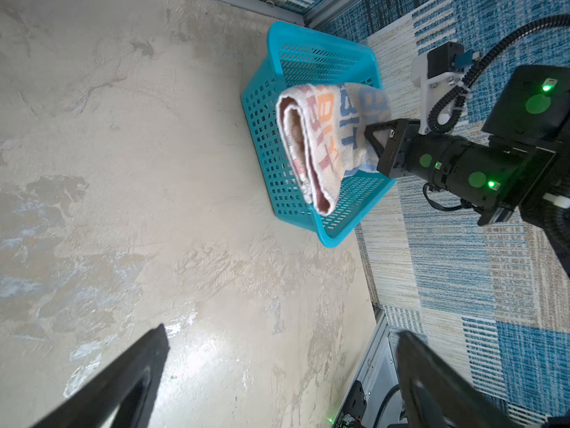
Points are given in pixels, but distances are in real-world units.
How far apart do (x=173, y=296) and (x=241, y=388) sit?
156mm

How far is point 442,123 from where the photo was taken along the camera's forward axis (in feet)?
0.983

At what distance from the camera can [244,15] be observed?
37.3cm

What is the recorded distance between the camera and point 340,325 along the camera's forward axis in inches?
20.15

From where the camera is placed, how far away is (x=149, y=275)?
0.249 m

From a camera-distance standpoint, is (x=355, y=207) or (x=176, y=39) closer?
(x=176, y=39)

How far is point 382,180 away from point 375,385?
1.556 feet

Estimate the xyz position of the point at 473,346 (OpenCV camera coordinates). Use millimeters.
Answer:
(440, 288, 573)

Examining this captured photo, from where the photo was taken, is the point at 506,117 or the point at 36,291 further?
the point at 506,117

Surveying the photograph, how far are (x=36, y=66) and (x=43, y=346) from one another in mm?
215

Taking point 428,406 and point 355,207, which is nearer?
point 428,406

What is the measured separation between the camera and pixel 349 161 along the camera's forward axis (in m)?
0.379

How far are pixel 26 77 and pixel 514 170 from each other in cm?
44.0

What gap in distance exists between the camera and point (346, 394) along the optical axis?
20.12 inches

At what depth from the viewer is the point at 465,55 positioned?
0.274 metres

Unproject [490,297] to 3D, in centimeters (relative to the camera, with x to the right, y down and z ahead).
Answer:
(43.4, 16.5, 51.6)

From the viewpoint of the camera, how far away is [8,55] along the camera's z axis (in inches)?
7.18
